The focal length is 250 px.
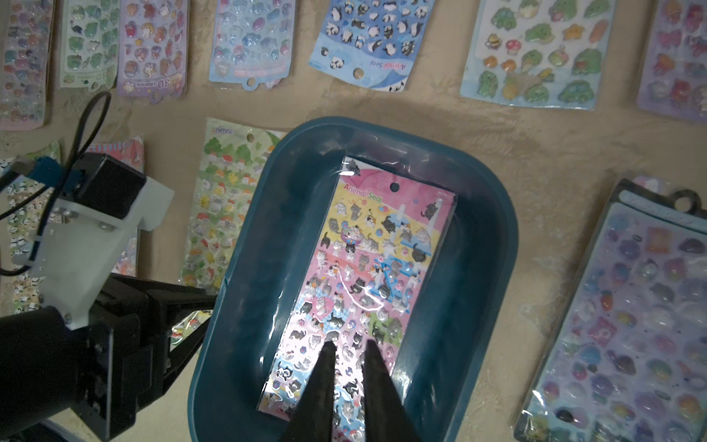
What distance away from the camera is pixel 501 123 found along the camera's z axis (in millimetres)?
204

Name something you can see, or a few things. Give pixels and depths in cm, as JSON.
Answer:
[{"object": "lilac sheet", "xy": [631, 325], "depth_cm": 17.4}, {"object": "storage box", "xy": [267, 237], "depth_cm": 20.0}]

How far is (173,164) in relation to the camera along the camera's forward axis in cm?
27.7

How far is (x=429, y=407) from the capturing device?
177mm

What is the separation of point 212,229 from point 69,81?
289mm

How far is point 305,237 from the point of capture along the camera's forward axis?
0.232 metres

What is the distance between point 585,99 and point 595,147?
34 millimetres

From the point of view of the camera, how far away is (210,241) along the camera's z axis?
258mm

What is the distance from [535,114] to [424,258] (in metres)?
0.139

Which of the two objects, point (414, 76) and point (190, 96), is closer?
point (414, 76)

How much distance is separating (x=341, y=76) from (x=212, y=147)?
15.3 cm

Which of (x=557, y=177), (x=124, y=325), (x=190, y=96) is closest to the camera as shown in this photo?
(x=124, y=325)

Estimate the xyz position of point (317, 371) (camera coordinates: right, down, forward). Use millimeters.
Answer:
(-10, 44, 78)

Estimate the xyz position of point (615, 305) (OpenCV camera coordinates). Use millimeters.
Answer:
(190, 58, 177)

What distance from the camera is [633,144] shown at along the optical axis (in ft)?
0.600

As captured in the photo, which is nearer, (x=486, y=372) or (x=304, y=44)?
(x=486, y=372)

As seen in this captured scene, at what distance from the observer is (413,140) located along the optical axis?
15.8 centimetres

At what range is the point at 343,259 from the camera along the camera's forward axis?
22.1 centimetres
